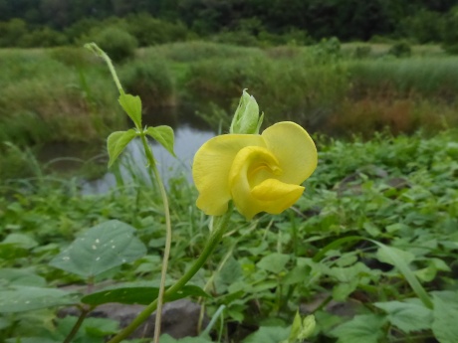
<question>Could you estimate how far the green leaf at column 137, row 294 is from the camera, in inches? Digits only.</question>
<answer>9.8</answer>
